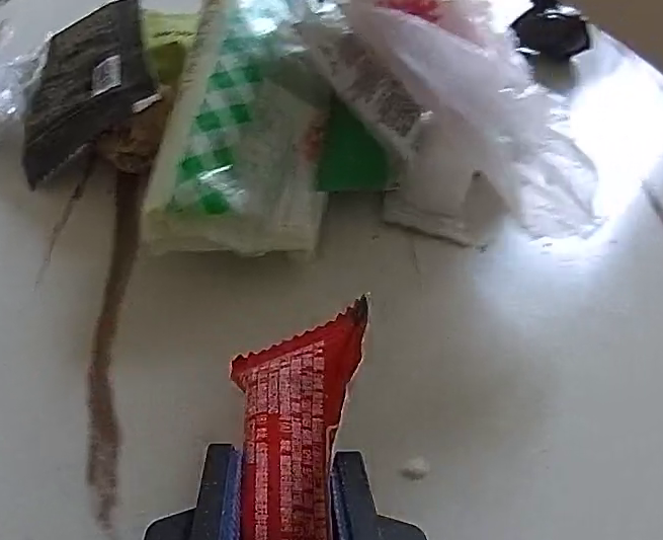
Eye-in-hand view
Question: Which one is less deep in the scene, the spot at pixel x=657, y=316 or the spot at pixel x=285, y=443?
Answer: spot at pixel x=285, y=443

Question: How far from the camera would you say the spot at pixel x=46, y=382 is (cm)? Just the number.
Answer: 14.8

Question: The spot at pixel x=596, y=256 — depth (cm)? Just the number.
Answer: 21.7

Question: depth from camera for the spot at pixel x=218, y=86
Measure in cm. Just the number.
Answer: 17.3

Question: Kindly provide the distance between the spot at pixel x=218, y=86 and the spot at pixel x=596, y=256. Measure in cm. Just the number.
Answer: 14.1

